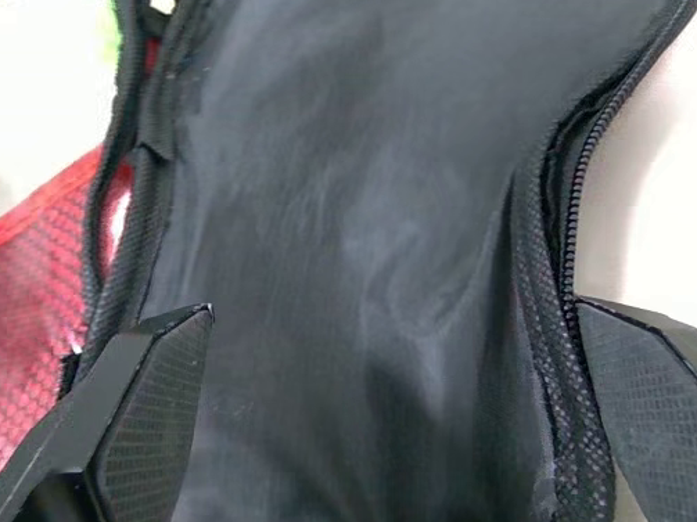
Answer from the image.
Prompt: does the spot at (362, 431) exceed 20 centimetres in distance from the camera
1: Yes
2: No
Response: 2

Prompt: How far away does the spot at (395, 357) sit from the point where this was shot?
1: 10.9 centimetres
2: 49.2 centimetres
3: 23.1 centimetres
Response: 1

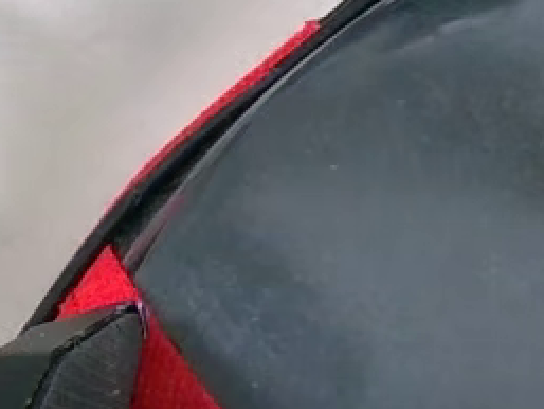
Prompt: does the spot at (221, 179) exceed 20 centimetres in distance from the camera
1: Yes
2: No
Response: 2

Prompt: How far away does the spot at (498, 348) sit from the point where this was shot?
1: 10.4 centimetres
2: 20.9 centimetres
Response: 1

